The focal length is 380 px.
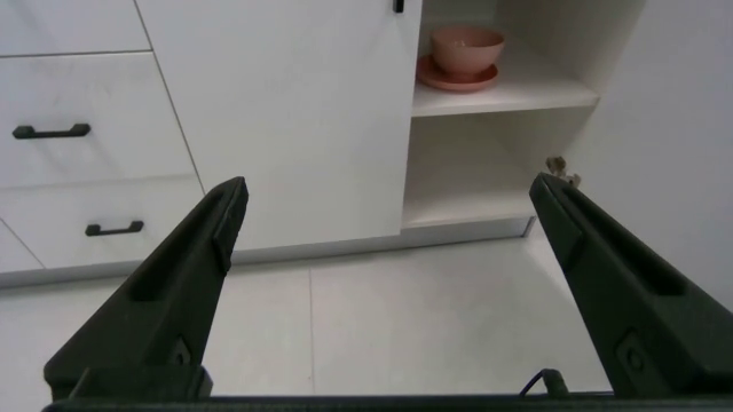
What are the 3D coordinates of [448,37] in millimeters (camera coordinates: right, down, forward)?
(164, -349, 763)

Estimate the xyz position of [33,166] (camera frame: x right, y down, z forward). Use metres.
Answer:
(-0.546, -0.071, 0.615)

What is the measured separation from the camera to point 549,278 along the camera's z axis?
34.20 inches

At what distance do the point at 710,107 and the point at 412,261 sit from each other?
583 millimetres

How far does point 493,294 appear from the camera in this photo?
83.7 centimetres

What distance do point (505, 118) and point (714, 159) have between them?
1.704 feet

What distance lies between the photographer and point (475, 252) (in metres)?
0.914

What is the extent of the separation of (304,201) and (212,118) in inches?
8.64

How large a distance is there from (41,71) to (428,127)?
2.712 feet

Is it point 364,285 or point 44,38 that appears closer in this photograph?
point 44,38

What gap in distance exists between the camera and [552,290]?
84.7 cm

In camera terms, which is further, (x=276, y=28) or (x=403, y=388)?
(x=403, y=388)

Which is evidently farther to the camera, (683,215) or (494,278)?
(494,278)

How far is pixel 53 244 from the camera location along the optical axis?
0.723 metres

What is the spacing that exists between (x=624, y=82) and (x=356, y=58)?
0.460 metres

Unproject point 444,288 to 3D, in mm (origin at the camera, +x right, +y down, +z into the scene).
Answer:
(173, 177, 843)

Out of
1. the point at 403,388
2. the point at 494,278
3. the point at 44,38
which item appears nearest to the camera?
the point at 44,38

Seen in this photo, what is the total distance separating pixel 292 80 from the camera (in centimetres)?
56.9

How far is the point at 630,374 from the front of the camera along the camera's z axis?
0.085 metres

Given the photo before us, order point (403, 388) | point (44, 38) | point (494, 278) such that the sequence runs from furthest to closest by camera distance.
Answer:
point (494, 278)
point (403, 388)
point (44, 38)

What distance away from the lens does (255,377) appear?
2.277ft

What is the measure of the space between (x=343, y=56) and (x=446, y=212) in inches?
17.38

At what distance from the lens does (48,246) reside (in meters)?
0.725
